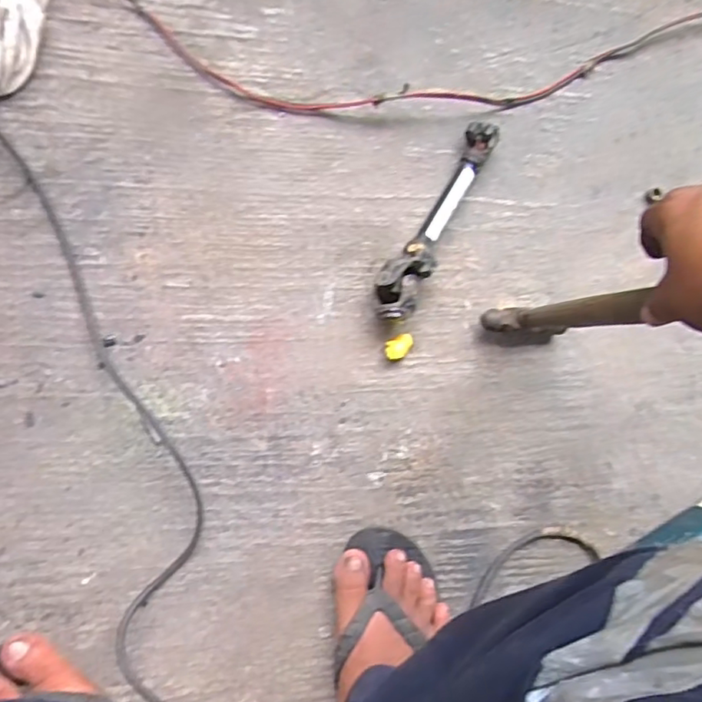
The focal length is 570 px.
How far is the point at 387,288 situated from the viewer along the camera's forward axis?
1.756 feet

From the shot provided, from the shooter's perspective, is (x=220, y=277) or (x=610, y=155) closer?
(x=220, y=277)

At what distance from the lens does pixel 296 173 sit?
0.55 meters

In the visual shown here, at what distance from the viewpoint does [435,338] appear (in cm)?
57.0

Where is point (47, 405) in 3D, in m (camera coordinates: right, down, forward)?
(-0.265, 0.047, 0.501)

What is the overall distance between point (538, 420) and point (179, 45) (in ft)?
1.64

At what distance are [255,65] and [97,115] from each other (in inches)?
6.05

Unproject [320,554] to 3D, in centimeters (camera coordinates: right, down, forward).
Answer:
(-2.8, 18.9, 53.2)

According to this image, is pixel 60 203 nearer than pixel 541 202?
Yes

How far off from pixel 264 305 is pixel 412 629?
0.32 metres

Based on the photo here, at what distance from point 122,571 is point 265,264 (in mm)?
304

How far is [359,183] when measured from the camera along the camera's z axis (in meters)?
0.56

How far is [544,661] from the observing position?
245 millimetres

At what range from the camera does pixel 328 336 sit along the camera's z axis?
553mm

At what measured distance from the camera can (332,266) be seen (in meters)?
0.55

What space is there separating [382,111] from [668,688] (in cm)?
51.5

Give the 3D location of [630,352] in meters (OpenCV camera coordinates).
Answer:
(0.288, 0.001, 0.592)

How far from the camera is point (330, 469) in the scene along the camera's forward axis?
54.3 cm

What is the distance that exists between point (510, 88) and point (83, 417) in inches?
20.72

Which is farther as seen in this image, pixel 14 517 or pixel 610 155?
pixel 610 155

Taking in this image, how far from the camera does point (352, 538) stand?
1.761 ft
